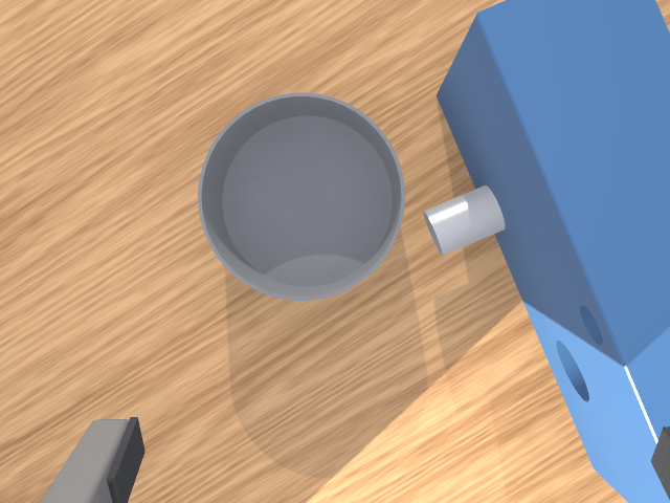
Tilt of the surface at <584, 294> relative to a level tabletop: 90 deg
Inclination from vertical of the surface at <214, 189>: 5 deg
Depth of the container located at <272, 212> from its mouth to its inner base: 0.9in
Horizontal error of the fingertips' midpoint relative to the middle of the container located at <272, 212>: 2.3in
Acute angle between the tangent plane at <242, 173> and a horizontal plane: 0 deg
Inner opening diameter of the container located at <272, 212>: 2.5in
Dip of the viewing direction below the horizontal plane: 87 deg
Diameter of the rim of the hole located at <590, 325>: 0.4in
